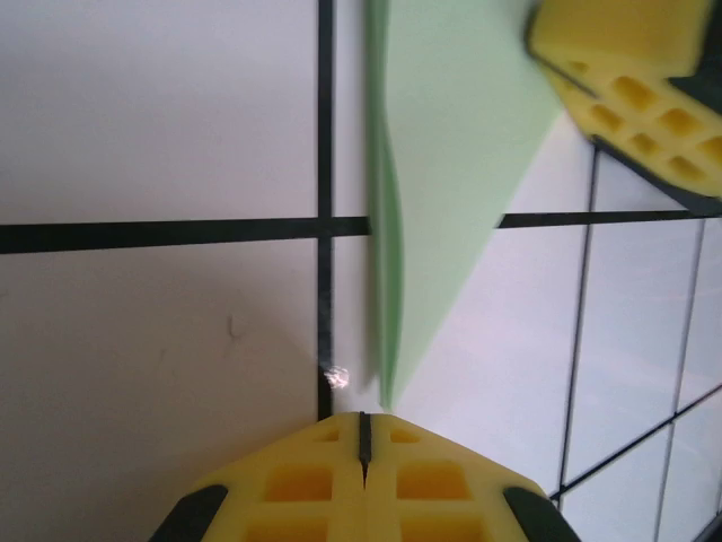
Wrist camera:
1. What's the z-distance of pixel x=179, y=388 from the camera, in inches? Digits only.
3.0
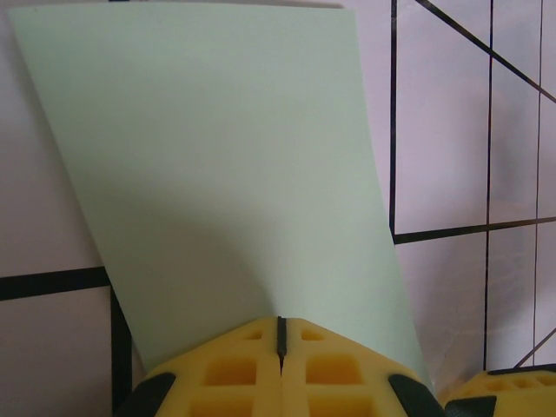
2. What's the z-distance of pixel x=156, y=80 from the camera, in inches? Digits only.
2.9
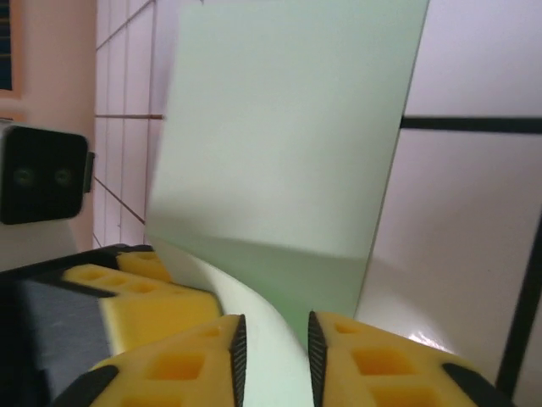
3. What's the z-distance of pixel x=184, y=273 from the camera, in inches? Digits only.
5.6
